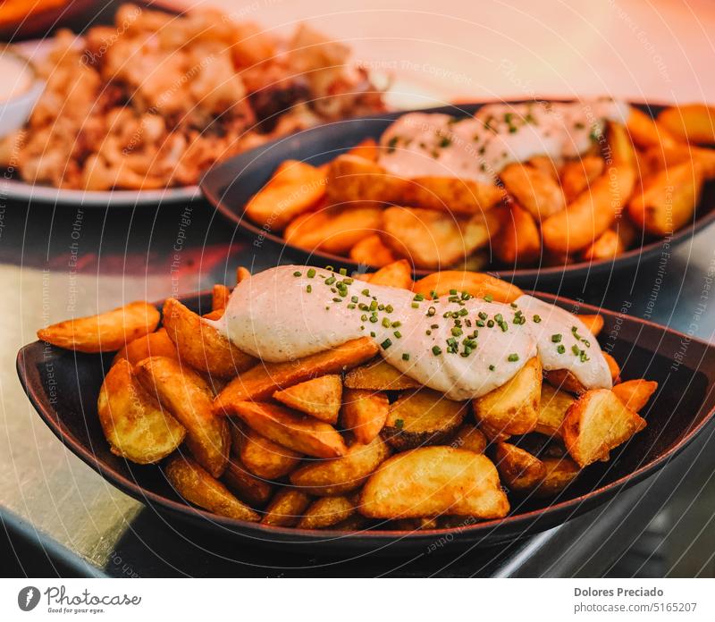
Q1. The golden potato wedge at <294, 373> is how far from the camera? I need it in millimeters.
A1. 469

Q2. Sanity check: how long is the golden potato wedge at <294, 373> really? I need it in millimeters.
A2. 69

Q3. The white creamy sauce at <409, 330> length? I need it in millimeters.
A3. 155

